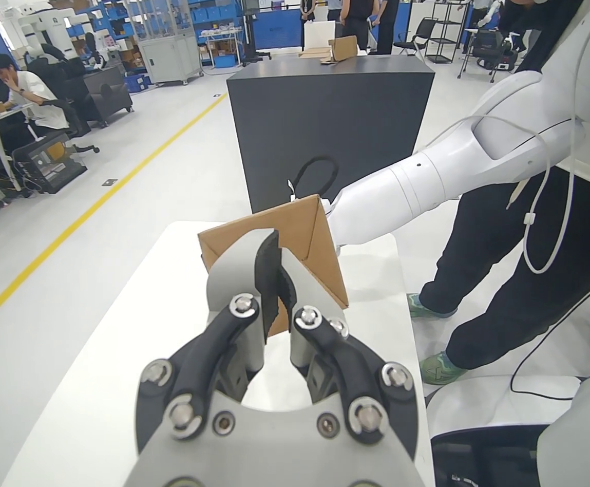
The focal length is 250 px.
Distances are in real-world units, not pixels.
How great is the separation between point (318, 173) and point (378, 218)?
2.538ft

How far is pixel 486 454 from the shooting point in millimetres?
599

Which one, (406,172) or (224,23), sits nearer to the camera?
(406,172)

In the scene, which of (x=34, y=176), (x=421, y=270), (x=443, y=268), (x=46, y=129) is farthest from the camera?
(x=46, y=129)

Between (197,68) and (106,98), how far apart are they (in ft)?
8.65

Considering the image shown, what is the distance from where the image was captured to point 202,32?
512.9cm

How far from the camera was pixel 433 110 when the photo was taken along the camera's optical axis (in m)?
3.11

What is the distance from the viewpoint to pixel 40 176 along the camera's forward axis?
1.97m

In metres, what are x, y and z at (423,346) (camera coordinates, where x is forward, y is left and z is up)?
(1.075, -0.559, -0.446)

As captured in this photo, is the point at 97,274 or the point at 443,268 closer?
the point at 443,268

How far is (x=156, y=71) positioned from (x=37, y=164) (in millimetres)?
3955

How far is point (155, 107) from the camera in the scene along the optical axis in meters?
3.84

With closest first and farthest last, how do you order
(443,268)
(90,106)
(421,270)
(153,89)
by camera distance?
1. (443,268)
2. (421,270)
3. (90,106)
4. (153,89)

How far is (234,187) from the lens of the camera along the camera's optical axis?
6.641 ft

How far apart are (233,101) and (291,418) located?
110.5 cm

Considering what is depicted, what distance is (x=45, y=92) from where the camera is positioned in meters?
2.07

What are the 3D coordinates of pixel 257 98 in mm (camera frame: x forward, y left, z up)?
(937, 143, 553)

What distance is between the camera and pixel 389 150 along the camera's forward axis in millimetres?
991

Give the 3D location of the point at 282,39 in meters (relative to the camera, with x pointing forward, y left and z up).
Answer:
(5.904, 0.303, 4.939)

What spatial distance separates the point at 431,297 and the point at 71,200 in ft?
9.15

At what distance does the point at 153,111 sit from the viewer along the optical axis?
3.69 m

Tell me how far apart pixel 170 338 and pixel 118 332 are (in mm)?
112

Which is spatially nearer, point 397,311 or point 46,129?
point 397,311
